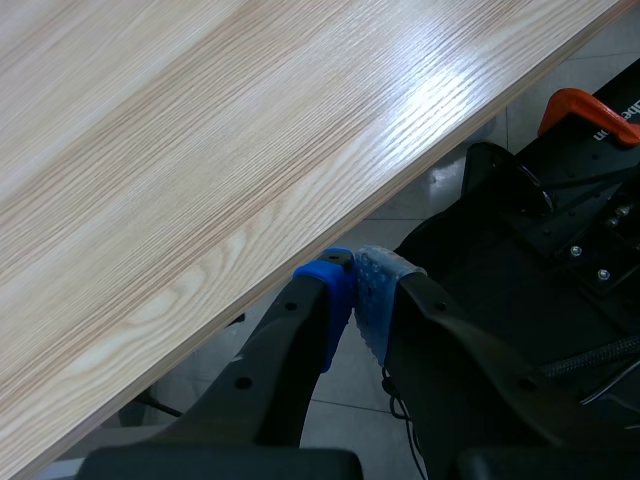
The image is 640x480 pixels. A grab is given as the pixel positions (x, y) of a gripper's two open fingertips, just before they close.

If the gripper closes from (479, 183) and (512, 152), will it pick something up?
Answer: Yes

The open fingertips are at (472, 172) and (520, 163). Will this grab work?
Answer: No

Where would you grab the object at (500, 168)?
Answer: [[489, 191], [529, 165]]

